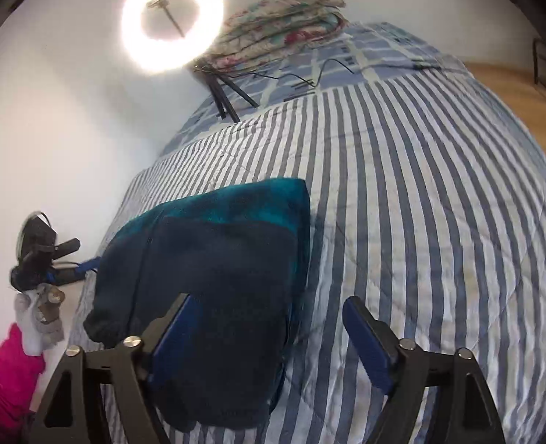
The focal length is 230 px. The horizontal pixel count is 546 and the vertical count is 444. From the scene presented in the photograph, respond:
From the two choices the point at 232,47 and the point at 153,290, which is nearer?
the point at 153,290

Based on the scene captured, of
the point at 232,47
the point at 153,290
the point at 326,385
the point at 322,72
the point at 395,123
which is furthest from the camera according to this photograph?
the point at 232,47

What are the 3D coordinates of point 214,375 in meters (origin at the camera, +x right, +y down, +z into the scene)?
(-0.044, 0.115, 0.140)

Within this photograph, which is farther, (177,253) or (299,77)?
(299,77)

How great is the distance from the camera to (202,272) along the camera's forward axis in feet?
0.603

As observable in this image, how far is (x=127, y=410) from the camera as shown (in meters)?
0.035

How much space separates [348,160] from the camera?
273 millimetres

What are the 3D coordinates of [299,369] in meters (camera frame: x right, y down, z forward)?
(0.023, 0.120, 0.159)

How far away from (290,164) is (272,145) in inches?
3.03

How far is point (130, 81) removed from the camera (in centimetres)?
63.0

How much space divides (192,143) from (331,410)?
67.8 cm

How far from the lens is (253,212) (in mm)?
210

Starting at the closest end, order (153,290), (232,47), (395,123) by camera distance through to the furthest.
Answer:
(153,290), (395,123), (232,47)

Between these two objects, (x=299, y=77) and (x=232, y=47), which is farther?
(x=232, y=47)

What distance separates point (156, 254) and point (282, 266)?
5.06 inches

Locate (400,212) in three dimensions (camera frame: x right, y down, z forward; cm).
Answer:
(12.3, -1.0, 19.8)

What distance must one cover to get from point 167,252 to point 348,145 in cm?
25.9

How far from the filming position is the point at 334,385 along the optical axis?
0.137 meters

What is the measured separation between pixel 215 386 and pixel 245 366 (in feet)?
0.102

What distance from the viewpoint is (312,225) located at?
0.239 meters

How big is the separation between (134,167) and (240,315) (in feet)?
2.412

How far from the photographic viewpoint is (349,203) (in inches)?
9.17

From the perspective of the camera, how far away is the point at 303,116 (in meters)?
0.390
